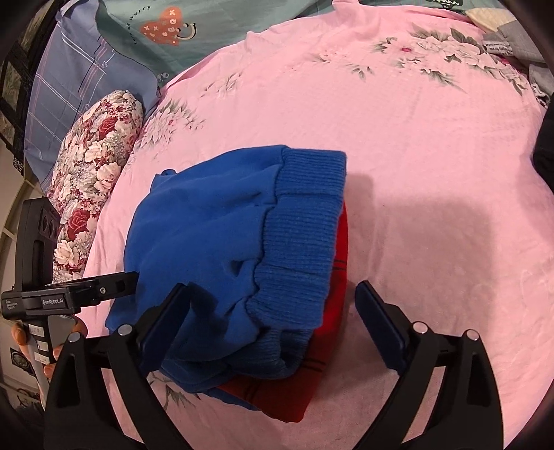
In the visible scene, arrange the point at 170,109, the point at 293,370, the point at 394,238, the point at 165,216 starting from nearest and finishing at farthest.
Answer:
the point at 293,370 → the point at 394,238 → the point at 165,216 → the point at 170,109

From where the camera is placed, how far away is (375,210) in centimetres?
13.4

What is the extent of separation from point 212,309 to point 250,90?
32.2 cm

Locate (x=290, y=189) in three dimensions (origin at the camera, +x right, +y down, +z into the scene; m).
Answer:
(0.007, -0.017, 0.098)

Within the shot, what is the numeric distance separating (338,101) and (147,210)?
8.88 inches

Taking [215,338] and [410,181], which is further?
[410,181]

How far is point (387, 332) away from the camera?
0.069 m

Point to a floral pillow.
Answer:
(94,173)

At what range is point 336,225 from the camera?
0.087 meters

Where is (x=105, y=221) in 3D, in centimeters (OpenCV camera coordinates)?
(-39.6, -0.9, 38.1)

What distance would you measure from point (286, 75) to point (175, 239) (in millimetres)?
290

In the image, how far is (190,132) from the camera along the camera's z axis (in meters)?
0.327

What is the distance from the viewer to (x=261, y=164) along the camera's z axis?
4.63 inches

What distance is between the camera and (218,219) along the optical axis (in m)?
0.111

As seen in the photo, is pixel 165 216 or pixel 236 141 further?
pixel 236 141

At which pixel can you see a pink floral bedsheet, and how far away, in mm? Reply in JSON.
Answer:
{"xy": [416, 145], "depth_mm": 139}

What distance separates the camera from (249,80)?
0.305m

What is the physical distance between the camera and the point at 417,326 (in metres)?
0.062

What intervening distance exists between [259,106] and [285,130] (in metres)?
0.082
